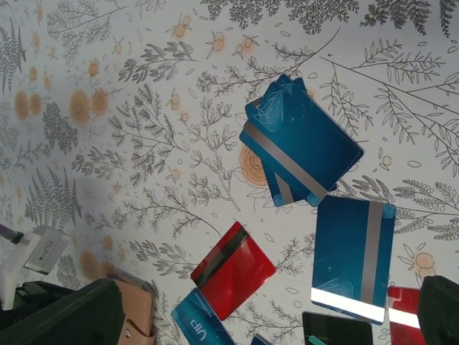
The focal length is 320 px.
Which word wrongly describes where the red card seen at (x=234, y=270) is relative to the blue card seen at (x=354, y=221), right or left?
Right.
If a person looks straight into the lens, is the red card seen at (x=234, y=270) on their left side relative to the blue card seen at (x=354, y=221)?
No.
